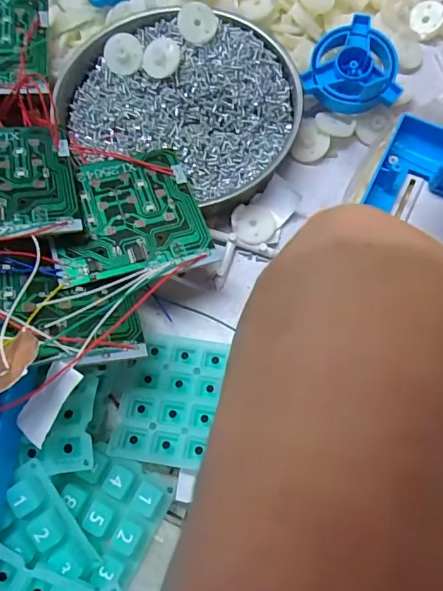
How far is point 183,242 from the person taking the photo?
0.22 m

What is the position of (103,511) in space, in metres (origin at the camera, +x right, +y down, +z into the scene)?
(-0.049, 0.090, 0.191)

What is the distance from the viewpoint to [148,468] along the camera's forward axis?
7.94 inches

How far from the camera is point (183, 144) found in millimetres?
267

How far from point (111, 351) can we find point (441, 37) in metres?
0.28

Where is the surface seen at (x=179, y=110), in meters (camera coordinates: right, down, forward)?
(-0.025, -0.109, 0.271)

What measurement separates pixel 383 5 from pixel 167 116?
150mm

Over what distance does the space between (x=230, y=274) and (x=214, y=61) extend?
12.9 centimetres

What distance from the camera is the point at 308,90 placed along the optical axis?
26.0 centimetres

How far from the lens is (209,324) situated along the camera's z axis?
23.7cm

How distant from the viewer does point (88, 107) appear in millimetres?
271

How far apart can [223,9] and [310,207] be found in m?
0.13

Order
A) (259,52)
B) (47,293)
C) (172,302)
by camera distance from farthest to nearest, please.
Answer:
(259,52) > (172,302) > (47,293)

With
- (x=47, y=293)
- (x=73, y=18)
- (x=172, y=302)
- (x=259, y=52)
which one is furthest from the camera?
(x=73, y=18)

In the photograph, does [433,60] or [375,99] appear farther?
[433,60]

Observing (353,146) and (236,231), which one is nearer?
(236,231)

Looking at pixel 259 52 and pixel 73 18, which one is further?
pixel 73 18

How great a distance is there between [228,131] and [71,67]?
0.10m

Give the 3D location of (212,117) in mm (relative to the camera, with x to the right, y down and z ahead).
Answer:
(-5, -105, 271)

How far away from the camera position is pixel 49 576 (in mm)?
164

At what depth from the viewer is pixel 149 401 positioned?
216 mm

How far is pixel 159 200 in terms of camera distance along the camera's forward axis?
8.99 inches

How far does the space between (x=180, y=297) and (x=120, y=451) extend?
81 millimetres
